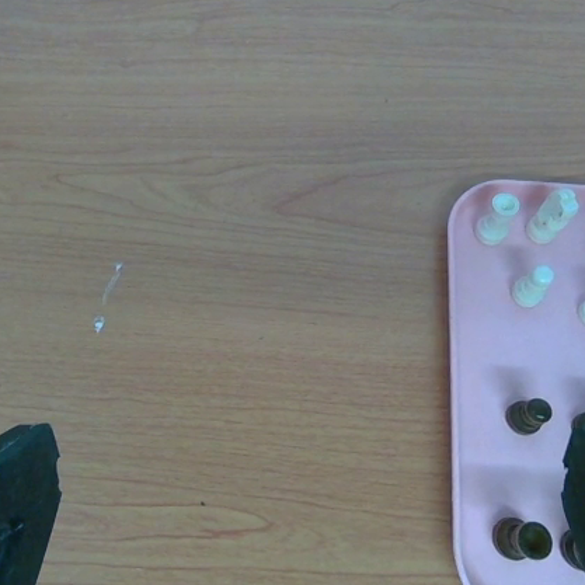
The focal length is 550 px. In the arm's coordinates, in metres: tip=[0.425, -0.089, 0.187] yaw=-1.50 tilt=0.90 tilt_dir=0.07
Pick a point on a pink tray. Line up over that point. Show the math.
Pink tray: pixel (514, 354)
Spot straight below the gripper: (311, 508)
Gap right in the picture ≈ 0.102 m
Gap up in the picture ≈ 0.071 m
Picture right, in the arm's axes = (cos(yaw), sin(yaw)) = (cos(-1.50), sin(-1.50)) = (0.071, -0.997)
Picture up, in the arm's axes = (-sin(yaw), cos(yaw)) = (0.997, 0.071)
Move = gap right × picture right + gap up × picture up = 0.102 × (0.071, -0.997) + 0.071 × (0.997, 0.071) = (0.078, -0.097) m
Goal = tip + move = (0.425, -0.089) + (0.078, -0.097) = (0.503, -0.186) m
Length of the move = √(0.078² + (-0.097)²) = 0.124 m
Lined up before moving (within 0.02 m)? 0.124 ≥ 0.02, so no
